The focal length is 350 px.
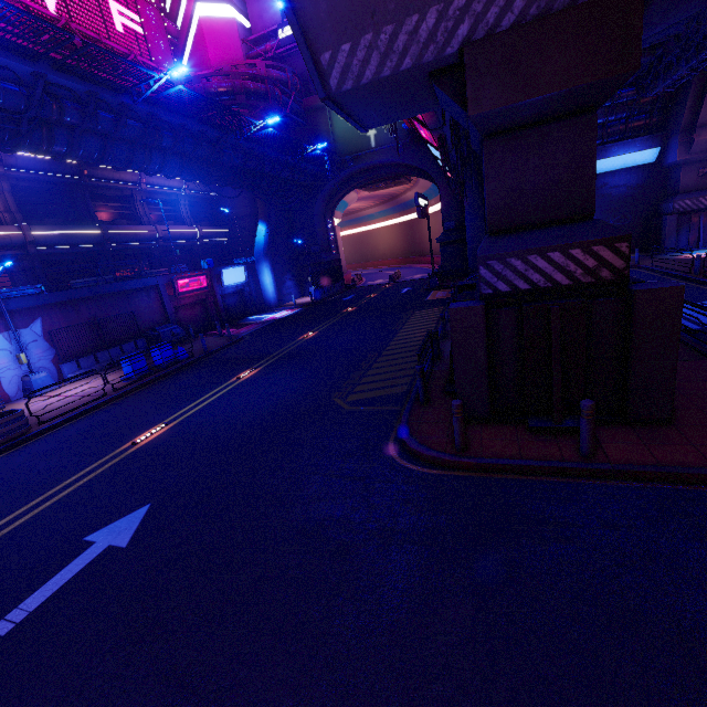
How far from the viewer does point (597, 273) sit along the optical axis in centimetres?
694

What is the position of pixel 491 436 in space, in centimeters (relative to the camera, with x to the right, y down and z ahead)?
(291, 176, 747)

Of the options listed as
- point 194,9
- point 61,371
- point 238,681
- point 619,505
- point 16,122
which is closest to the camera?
point 238,681

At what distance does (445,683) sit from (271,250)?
35.4 meters

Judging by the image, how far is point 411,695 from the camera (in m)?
3.62

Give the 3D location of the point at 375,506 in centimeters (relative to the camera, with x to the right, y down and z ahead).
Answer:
(39, 274, 633)

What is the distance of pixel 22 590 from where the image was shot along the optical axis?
19.1ft

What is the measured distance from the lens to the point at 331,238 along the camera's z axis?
4188 centimetres

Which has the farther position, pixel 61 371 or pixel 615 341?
pixel 61 371

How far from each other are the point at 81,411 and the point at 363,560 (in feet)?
44.8

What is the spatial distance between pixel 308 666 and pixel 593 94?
9.70 metres

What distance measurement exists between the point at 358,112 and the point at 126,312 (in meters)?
19.8

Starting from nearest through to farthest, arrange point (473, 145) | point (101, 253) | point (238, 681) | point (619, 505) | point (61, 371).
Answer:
1. point (238, 681)
2. point (619, 505)
3. point (473, 145)
4. point (61, 371)
5. point (101, 253)

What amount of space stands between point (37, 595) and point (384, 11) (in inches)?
447

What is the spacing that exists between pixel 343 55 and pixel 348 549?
8918 mm

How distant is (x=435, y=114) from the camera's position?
12.7m

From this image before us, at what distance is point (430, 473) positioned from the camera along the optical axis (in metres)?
6.96

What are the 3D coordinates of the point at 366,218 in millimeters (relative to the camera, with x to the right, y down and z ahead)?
(2563, -27299, 71312)

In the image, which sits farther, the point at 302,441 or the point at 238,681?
the point at 302,441

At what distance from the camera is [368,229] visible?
73.8 meters

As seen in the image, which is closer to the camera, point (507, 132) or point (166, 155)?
point (507, 132)

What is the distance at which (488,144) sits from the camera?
23.5ft

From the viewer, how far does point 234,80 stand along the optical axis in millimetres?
27141
